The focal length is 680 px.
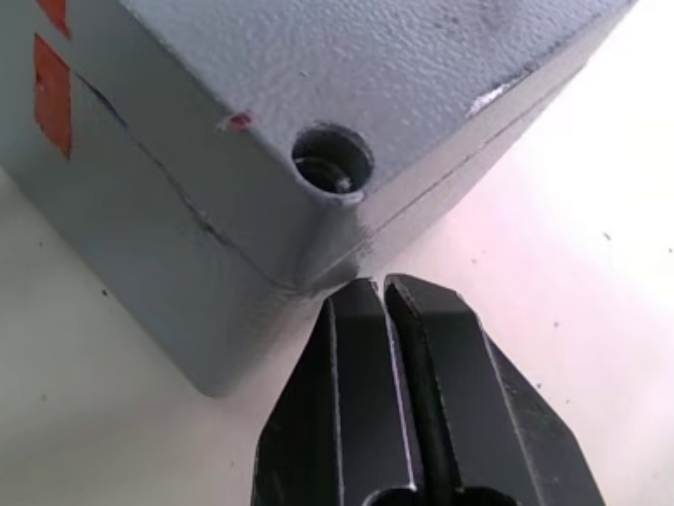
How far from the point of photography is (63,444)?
0.10m

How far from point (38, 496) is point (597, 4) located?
0.333 feet

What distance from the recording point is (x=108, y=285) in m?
0.11

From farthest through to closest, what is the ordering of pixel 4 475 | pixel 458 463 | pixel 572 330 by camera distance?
pixel 572 330 → pixel 4 475 → pixel 458 463

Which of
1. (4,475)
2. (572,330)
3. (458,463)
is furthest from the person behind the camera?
(572,330)

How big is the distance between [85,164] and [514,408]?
61 millimetres

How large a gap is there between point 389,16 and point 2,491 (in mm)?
84

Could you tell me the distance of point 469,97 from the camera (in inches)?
2.77

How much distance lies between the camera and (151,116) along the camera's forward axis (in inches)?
2.71

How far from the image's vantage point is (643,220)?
0.17 m

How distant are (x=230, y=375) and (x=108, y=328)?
2.6cm

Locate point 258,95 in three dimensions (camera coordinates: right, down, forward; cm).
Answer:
(-0.7, -1.4, 6.1)

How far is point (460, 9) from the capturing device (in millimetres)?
76

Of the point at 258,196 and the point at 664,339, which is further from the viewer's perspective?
the point at 664,339

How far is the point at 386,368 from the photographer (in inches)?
2.92

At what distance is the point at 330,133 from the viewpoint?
0.204 feet

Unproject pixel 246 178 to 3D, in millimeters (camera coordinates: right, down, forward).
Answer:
(-9, -7, 63)

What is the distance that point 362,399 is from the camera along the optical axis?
2.75 inches

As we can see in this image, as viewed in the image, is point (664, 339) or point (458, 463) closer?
point (458, 463)

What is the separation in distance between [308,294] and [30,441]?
0.05m

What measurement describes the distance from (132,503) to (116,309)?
0.103 feet

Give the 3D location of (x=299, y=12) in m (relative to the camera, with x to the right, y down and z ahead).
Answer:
(-0.004, -0.024, 0.068)

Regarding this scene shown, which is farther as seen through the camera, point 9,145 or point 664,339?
point 664,339
